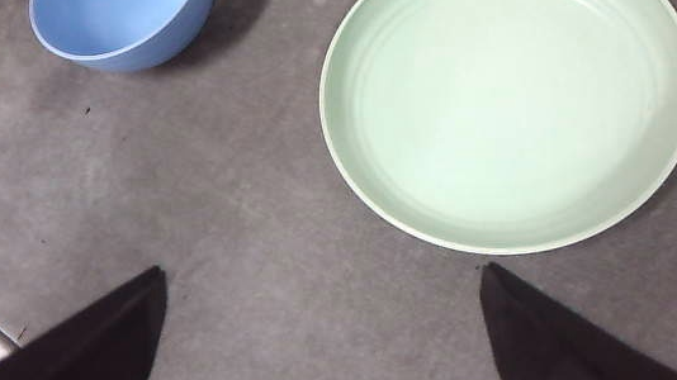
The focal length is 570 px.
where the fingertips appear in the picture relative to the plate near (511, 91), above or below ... Below
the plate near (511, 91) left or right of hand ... Right
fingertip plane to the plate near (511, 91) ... 22 centimeters
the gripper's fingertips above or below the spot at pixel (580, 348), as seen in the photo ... Above
